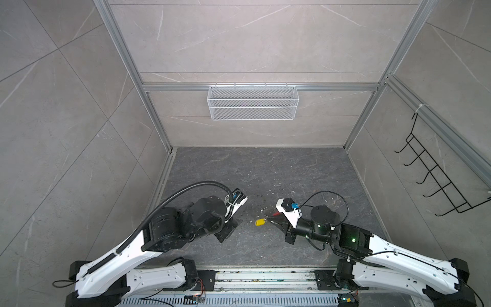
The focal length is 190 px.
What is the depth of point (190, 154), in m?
1.198
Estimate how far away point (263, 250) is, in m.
0.829
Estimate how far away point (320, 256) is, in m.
0.814
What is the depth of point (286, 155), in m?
1.191
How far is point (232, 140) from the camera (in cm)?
122.9
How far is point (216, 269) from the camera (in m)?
0.782
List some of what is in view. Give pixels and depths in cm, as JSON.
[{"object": "aluminium base rail", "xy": [228, 281], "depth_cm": 76.4}]
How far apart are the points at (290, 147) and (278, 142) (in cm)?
8.4
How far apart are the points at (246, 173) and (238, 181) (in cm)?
7.2
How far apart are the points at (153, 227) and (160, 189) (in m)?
0.731
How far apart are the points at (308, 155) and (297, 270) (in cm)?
66.2
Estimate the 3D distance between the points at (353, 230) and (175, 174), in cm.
93.8
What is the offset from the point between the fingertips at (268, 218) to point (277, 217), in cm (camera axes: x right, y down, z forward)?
2.8, -1.4, -3.3
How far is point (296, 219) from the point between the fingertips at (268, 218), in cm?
10.6
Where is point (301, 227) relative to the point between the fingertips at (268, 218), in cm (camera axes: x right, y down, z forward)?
9.4, 0.2, -8.3
